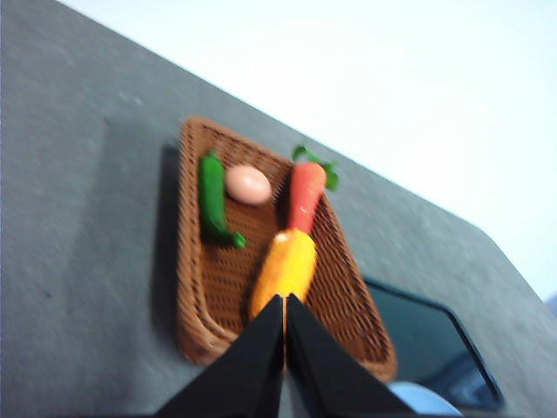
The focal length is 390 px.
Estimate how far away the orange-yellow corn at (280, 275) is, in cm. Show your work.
Actual size: about 4.6 cm
Edge pixels: (261, 269), (309, 285)
Size in the image = sqrt((309 - 261)^2 + (285 - 269)^2) = 51 px
Distance from the camera = focal length * actual size / size in the image = 390 * 4.6 / 51 = 35.2 cm
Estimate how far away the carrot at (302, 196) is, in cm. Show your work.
Actual size: about 3.7 cm
Edge pixels: (290, 195), (320, 199)
Size in the image = sqrt((320 - 290)^2 + (199 - 195)^2) = 30 px
Distance from the camera = focal length * actual size / size in the image = 390 * 3.7 / 30 = 48.1 cm
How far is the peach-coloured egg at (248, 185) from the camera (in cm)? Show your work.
Actual size: about 4.5 cm
Edge pixels: (248, 165), (248, 204)
Size in the image = 204 - 165 = 39 px
Distance from the camera = focal length * actual size / size in the image = 390 * 4.5 / 39 = 45.0 cm
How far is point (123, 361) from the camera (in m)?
0.264
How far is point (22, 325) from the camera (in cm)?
24.3
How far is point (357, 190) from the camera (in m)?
0.790
